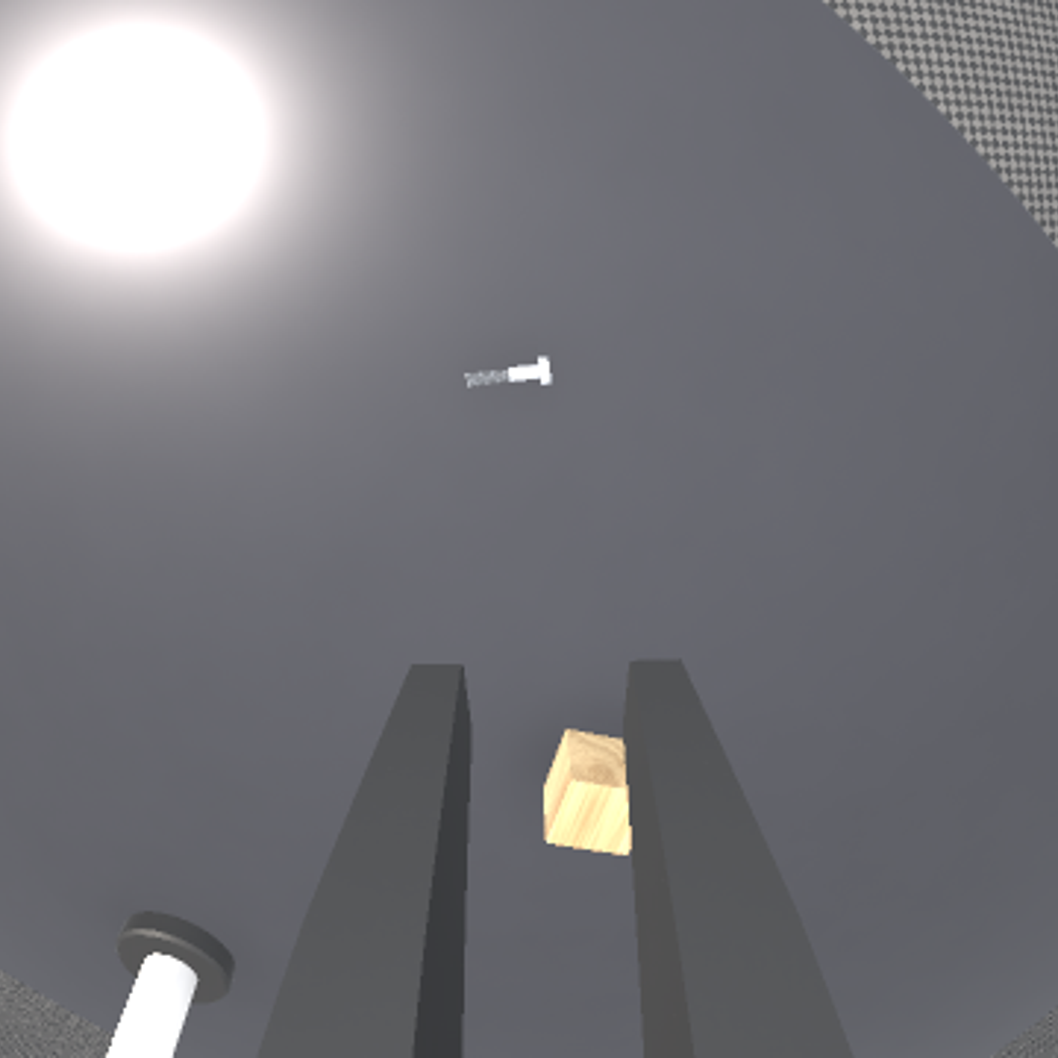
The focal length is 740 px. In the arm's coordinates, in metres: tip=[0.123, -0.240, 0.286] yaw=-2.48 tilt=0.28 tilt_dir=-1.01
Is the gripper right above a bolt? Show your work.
Bolt: at (512, 374)
Going straight down, the gripper lands at: (526, 398)
Offset right in the picture ≈ -0.005 m
Offset up in the picture ≈ 0.011 m
Picture right, in the arm's axes = (cos(yaw), sin(yaw)) = (cos(-2.48), sin(-2.48)) = (-0.789, -0.614)
Picture up, in the arm's axes = (-sin(yaw), cos(yaw)) = (0.614, -0.789)
Move = offset right * picture right + offset up * picture up = -0.005 * (-0.789, -0.614) + 0.011 * (0.614, -0.789) = (0.011, -0.006) m
New position = tip + move = (0.123, -0.240) + (0.011, -0.006) = (0.134, -0.246) m
Distance to move = sqrt(0.011^2 + (-0.006)^2) = 0.013 m
Lined up (within 0.02 m)? 0.013 < 0.02, so yes
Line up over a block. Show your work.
Block: at (589, 794)
Going straight down, the gripper lands at: (526, 398)
Offset right in the picture ≈ 0.025 m
Offset up in the picture ≈ -0.175 m
Picture right, in the arm's axes = (cos(yaw), sin(yaw)) = (cos(-2.48), sin(-2.48)) = (-0.789, -0.614)
Picture up, in the arm's axes = (-sin(yaw), cos(yaw)) = (0.614, -0.789)
Move = offset right * picture right + offset up * picture up = 0.025 * (-0.789, -0.614) + (-0.175) * (0.614, -0.789) = (-0.127, 0.123) m
New position = tip + move = (0.123, -0.240) + (-0.127, 0.123) = (-0.004, -0.117) m
Distance to move = sqrt((-0.127)^2 + 0.123^2) = 0.177 m
Lined up before moving (within 0.02 m)? 0.177 >= 0.02, so no
